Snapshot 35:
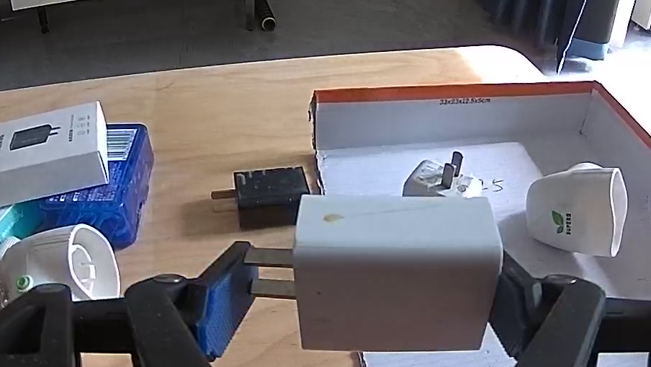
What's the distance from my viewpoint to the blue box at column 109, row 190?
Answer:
274 millimetres.
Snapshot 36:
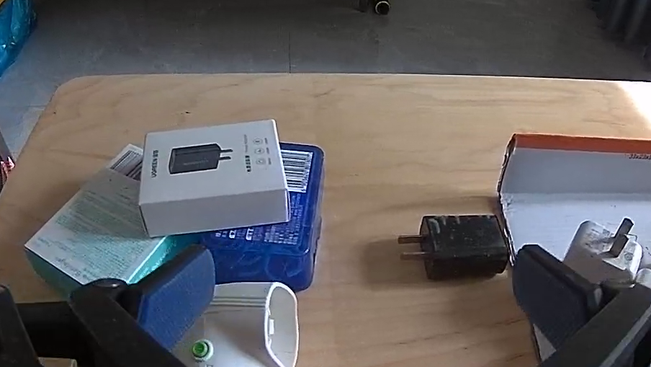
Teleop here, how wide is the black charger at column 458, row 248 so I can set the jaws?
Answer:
I'd say 49 millimetres.
